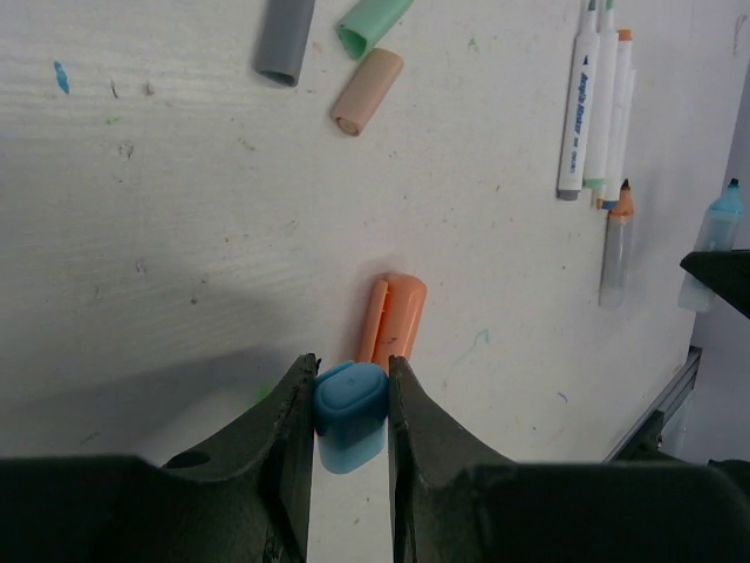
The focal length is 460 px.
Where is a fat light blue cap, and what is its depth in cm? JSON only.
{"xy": [349, 398], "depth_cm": 11.9}
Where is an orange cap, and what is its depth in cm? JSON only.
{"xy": [396, 299], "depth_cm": 17.7}
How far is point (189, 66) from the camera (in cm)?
12.2
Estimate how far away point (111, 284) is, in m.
0.120
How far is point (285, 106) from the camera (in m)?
0.144
